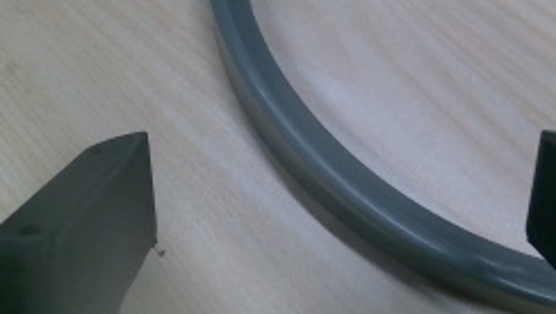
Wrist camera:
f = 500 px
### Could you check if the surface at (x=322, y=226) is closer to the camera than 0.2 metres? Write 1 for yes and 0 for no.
1

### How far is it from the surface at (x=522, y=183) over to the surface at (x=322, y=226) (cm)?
6.2 centimetres.

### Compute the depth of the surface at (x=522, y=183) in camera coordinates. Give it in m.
0.146 metres.

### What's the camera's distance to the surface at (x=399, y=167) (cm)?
14.9 centimetres.

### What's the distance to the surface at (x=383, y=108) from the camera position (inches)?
6.1 inches.

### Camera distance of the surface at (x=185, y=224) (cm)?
14.7 centimetres.

